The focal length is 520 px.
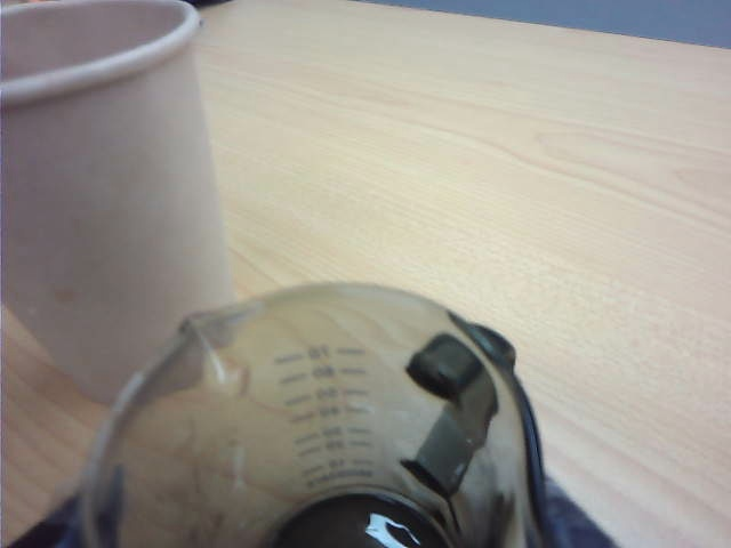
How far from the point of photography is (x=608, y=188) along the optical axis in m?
0.228

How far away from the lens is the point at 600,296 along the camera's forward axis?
6.94 inches

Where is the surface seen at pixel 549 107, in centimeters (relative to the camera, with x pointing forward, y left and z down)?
(29.9, -10.2, -9.4)

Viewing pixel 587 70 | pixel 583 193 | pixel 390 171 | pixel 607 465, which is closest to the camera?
pixel 607 465

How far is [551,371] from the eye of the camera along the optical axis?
0.154 metres

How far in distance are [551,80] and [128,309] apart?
29.8cm

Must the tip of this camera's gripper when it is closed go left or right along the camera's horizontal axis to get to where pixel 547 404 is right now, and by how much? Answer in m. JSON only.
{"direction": "right", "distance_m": 0.058}

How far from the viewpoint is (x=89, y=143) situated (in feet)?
0.327

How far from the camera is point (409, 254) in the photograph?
20.1cm

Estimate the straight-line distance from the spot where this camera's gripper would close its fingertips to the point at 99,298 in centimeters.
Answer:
6.9

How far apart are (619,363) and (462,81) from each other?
0.240m

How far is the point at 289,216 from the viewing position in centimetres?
22.7

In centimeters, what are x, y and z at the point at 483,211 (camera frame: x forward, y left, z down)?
(22.0, -4.7, -2.6)

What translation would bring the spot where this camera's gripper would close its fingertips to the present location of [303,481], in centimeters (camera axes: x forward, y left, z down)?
(3.8, 0.9, 1.6)

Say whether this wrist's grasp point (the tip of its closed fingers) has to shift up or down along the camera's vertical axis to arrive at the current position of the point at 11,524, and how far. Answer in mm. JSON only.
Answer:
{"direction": "down", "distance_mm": 25}

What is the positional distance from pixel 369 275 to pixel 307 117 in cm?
15.6

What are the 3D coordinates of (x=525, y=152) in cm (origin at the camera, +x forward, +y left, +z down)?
(25.9, -7.7, -6.0)

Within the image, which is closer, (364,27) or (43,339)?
(43,339)

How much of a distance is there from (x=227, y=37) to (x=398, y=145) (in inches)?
10.69

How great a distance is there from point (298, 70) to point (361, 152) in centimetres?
14.5

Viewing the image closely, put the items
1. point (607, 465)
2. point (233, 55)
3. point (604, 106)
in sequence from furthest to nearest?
point (233, 55) → point (604, 106) → point (607, 465)

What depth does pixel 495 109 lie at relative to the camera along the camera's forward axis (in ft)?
0.995

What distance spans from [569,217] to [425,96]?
0.148 m

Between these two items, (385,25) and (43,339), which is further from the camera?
(385,25)

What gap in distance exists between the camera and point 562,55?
36.8 centimetres

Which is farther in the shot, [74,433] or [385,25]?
[385,25]

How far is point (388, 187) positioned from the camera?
9.51 inches
